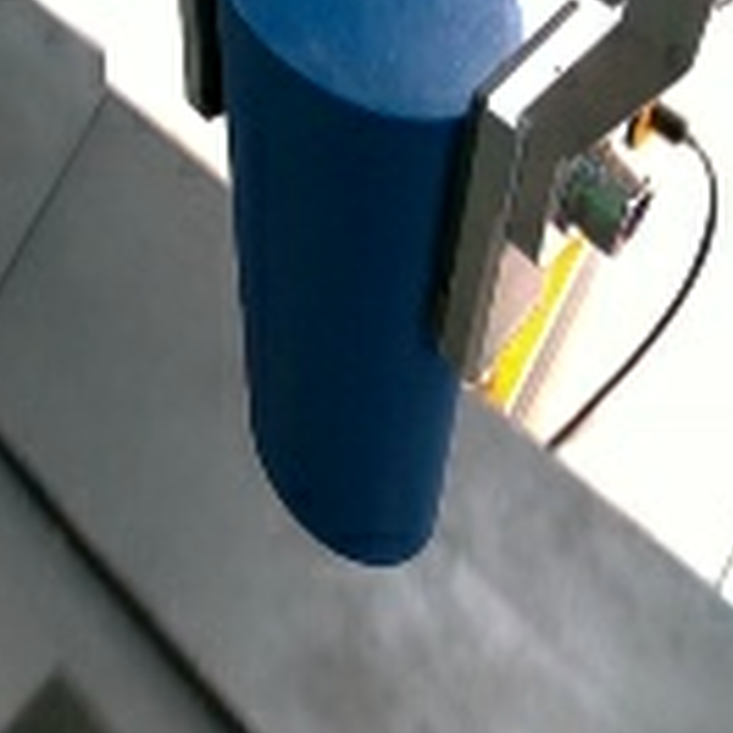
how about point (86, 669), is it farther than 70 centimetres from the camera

No

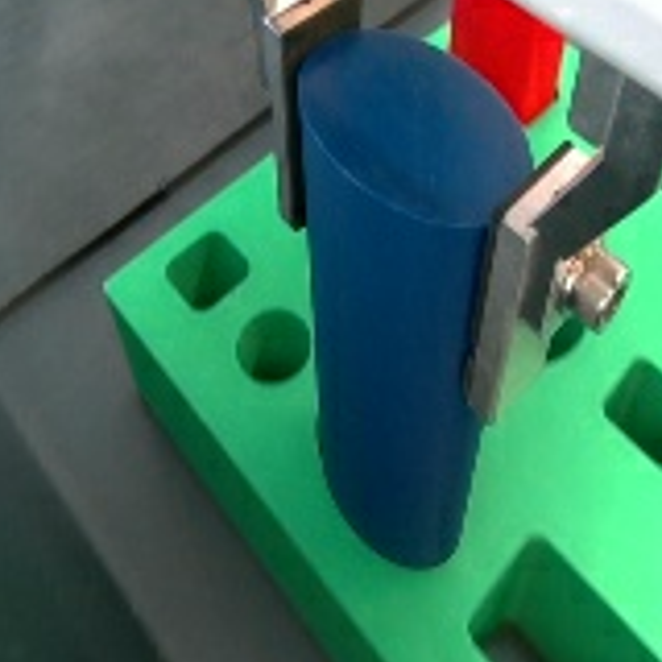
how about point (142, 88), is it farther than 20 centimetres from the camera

Yes

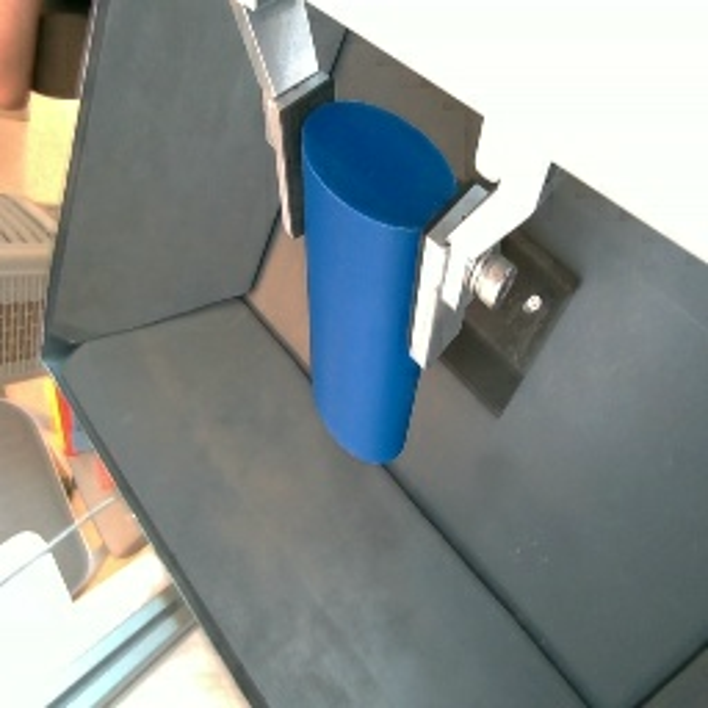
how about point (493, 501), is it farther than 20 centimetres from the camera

Yes

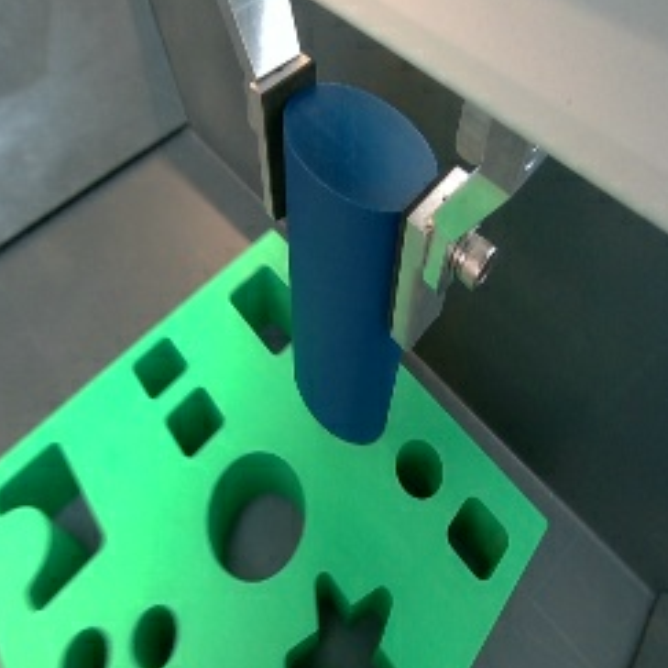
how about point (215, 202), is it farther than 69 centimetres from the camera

No

